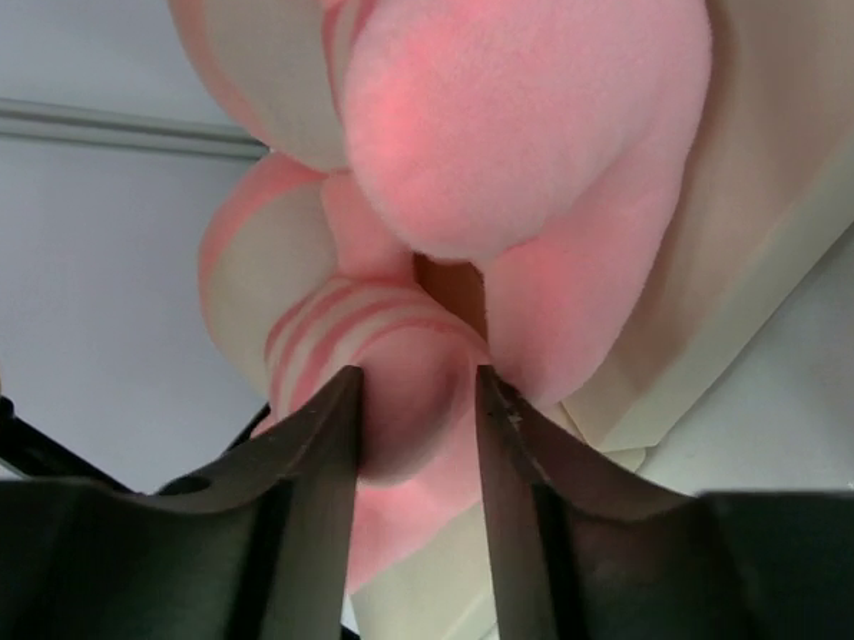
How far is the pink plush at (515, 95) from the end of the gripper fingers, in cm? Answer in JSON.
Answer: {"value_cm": 8.2}
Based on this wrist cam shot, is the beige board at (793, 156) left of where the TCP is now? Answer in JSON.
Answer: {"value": false}
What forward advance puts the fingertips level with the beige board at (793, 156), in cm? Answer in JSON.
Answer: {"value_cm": 0.8}
